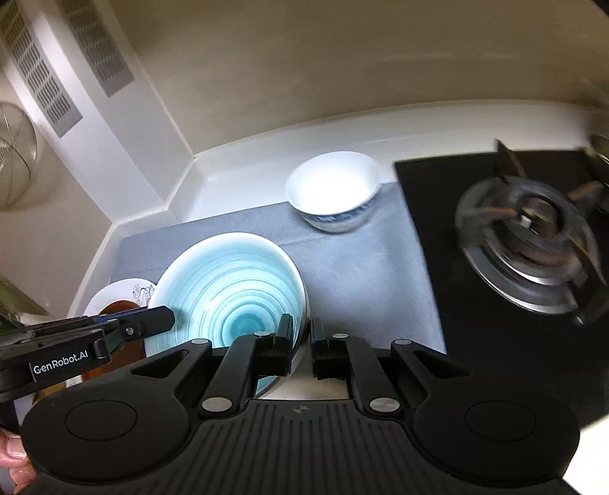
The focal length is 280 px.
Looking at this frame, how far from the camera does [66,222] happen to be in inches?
14.62

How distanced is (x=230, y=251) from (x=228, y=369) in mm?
113

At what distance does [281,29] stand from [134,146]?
11.51 inches

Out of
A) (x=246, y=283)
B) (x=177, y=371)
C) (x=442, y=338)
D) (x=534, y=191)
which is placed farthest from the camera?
(x=534, y=191)

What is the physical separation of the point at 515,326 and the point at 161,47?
0.625 metres

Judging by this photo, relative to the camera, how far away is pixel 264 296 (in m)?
0.184

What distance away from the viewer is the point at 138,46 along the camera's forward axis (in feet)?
1.104

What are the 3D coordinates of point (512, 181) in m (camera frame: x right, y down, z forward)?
(0.260, -0.090, 0.269)

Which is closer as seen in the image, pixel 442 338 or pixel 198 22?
pixel 442 338

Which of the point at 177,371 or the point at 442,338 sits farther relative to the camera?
the point at 442,338

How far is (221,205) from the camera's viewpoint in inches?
18.86

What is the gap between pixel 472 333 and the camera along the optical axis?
0.228m

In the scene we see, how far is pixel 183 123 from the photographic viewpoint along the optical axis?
471 millimetres

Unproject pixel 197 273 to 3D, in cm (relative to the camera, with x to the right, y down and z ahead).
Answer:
(-6.8, 1.2, 18.1)

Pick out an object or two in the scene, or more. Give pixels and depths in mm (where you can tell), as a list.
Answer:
- burner (529, 236): 225 mm
- wire strainer (15, 156)

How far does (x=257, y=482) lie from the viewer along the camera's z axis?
36mm

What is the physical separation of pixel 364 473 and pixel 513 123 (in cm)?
57.8

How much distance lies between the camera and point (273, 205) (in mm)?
419
